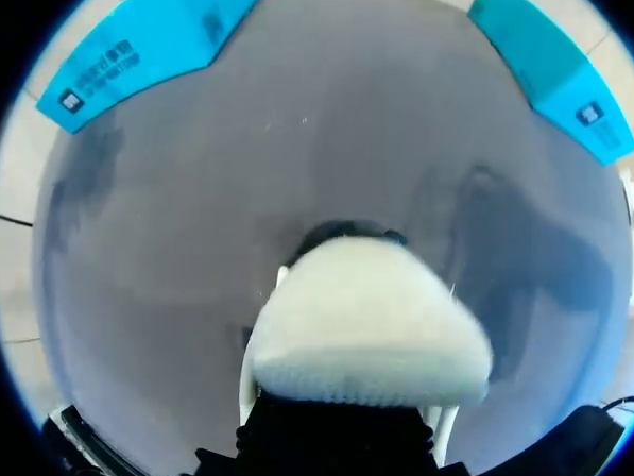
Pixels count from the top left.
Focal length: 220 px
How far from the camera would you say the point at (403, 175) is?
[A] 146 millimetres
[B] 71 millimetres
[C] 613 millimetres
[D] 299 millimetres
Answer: A
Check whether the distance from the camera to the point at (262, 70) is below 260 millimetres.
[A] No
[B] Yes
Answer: B
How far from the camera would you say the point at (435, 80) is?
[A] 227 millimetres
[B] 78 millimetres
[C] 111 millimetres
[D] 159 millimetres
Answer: D
